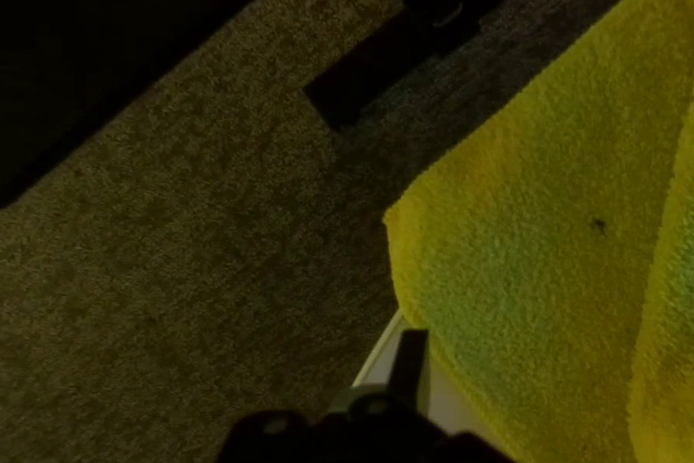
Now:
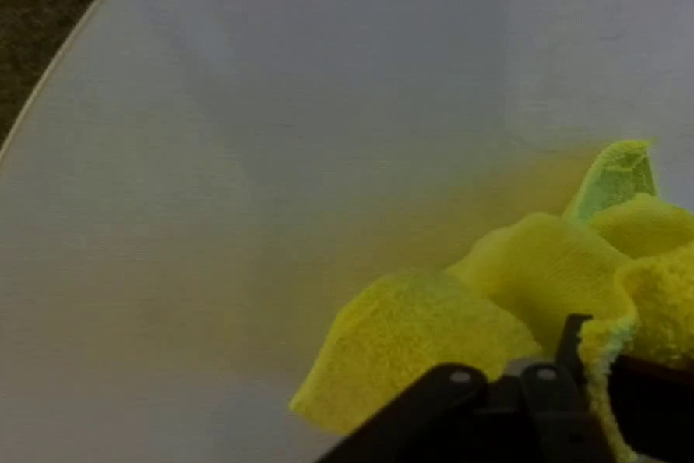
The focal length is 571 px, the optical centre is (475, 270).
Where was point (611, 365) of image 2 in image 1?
on the gripper
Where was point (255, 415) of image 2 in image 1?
out of view
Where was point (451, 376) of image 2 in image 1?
on the gripper
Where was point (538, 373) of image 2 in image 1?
on the gripper
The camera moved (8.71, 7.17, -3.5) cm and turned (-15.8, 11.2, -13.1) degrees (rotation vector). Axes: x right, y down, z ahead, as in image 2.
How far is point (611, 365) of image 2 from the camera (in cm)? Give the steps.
In image 1: it moves with the camera, so can't triangulate
Depth ≈ 14.5 cm
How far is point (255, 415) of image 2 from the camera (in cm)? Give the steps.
In image 1: out of view, so can't triangulate
Depth ≈ 36.9 cm
